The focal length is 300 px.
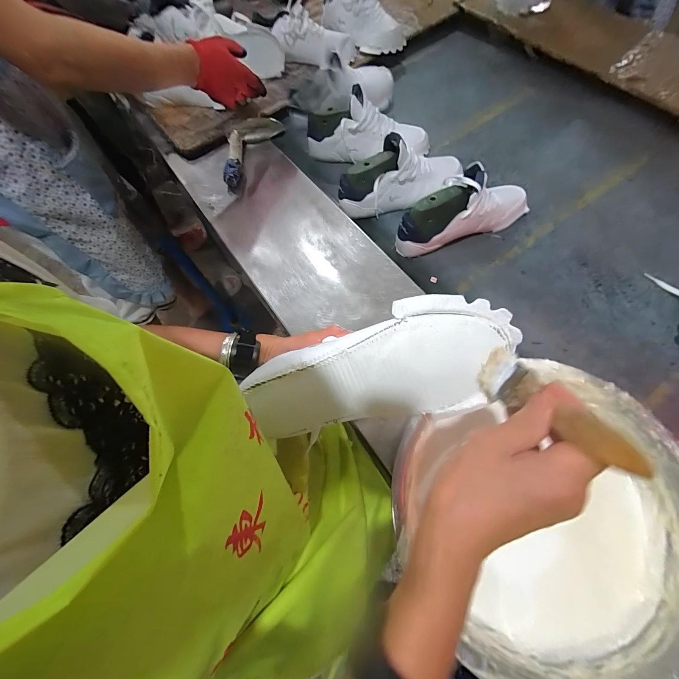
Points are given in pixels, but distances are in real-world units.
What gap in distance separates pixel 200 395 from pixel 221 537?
0.09m

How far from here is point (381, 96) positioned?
2.675 feet

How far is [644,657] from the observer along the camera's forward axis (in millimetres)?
299

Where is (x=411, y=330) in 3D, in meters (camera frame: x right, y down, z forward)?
(0.065, -0.008, 0.273)

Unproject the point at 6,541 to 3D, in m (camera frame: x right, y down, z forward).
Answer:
(-0.141, 0.086, 0.129)

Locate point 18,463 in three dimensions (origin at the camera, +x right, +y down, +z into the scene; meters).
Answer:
(-0.149, 0.058, 0.141)

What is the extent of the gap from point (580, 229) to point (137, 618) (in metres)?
0.81

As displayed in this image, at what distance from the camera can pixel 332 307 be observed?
57.5cm

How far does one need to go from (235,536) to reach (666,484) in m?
0.47

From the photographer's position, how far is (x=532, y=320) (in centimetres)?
56.6

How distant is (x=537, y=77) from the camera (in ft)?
2.59

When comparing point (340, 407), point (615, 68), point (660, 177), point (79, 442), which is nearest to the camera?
point (79, 442)

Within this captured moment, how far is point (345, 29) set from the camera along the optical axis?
2.806 feet

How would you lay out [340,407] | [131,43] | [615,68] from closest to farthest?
[340,407] < [131,43] < [615,68]

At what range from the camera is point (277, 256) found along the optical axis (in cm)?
61.3

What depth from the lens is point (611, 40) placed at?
2.477 ft

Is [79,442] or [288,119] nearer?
[79,442]

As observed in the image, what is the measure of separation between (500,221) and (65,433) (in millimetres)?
711

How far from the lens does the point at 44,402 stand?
16.0 cm

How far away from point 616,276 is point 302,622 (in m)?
0.74

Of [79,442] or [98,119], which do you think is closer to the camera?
[79,442]

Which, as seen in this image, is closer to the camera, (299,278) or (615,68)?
(299,278)

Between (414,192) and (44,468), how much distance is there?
0.70m
